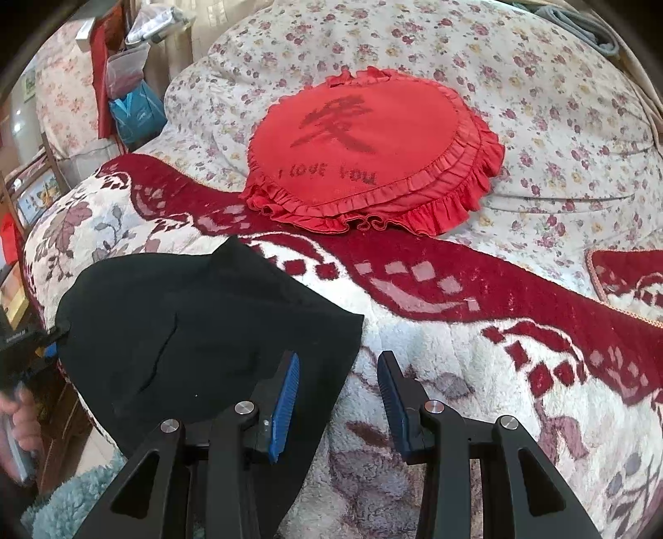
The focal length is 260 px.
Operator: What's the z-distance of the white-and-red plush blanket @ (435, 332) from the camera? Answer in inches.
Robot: 7.3
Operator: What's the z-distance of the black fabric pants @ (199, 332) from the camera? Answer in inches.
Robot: 7.3
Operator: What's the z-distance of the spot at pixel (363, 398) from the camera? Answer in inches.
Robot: 6.3
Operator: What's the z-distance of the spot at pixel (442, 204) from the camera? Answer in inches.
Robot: 11.9
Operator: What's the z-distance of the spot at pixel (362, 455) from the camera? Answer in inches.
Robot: 5.3
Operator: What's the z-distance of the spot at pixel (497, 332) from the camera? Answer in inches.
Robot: 7.2
